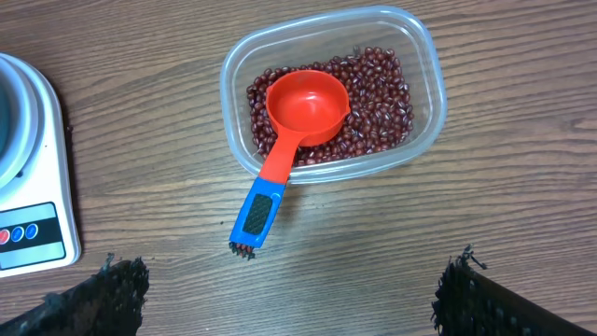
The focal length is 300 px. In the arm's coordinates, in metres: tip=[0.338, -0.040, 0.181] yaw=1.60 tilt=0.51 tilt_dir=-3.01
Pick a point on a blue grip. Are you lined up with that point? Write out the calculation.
Blue grip: pixel (264, 197)
Going straight down, the gripper lands at: (308, 220)
Gap right in the picture ≈ -0.027 m
Gap up in the picture ≈ 0.023 m
Picture right, in the arm's axes = (cos(yaw), sin(yaw)) = (cos(1.60), sin(1.60)) = (-0.029, 1.000)
Picture up, in the arm's axes = (-sin(yaw), cos(yaw)) = (-1.000, -0.029)
Move = gap right * picture right + gap up * picture up = -0.027 * (-0.029, 1.000) + 0.023 * (-1.000, -0.029) = (-0.022, -0.028) m
Target = tip + move = (0.338, -0.040) + (-0.022, -0.028) = (0.316, -0.068) m
Length of the move = sqrt((-0.022)^2 + (-0.028)^2) = 0.036 m
Lined up (within 0.02 m)? 0.036 >= 0.02, so no
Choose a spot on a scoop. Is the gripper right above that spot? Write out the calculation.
Scoop: pixel (308, 106)
Going straight down, the gripper lands at: (308, 220)
Gap right in the picture ≈ 0.000 m
Gap up in the picture ≈ 0.099 m
Picture right, in the arm's axes = (cos(yaw), sin(yaw)) = (cos(1.60), sin(1.60)) = (-0.029, 1.000)
Picture up, in the arm's axes = (-sin(yaw), cos(yaw)) = (-1.000, -0.029)
Move = gap right * picture right + gap up * picture up = 0.000 * (-0.029, 1.000) + 0.099 * (-1.000, -0.029) = (-0.099, -0.003) m
Target = tip + move = (0.338, -0.040) + (-0.099, -0.003) = (0.239, -0.043) m
Length of the move = sqrt((-0.099)^2 + (-0.003)^2) = 0.099 m
Lined up (within 0.02 m)? 0.099 >= 0.02, so no
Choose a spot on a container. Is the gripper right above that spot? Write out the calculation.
Container: pixel (312, 38)
Going straight down, the gripper lands at: (308, 220)
Gap right in the picture ≈ 0.003 m
Gap up in the picture ≈ 0.144 m
Picture right, in the arm's axes = (cos(yaw), sin(yaw)) = (cos(1.60), sin(1.60)) = (-0.029, 1.000)
Picture up, in the arm's axes = (-sin(yaw), cos(yaw)) = (-1.000, -0.029)
Move = gap right * picture right + gap up * picture up = 0.003 * (-0.029, 1.000) + 0.144 * (-1.000, -0.029) = (-0.144, -0.001) m
Target = tip + move = (0.338, -0.040) + (-0.144, -0.001) = (0.194, -0.041) m
Length of the move = sqrt((-0.144)^2 + (-0.001)^2) = 0.144 m
Lined up (within 0.02 m)? 0.144 >= 0.02, so no
